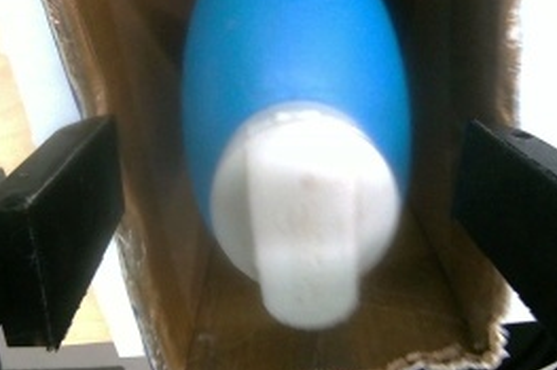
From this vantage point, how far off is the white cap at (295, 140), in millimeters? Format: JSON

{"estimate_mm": 72}

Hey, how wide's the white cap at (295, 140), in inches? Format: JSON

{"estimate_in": 1.2}

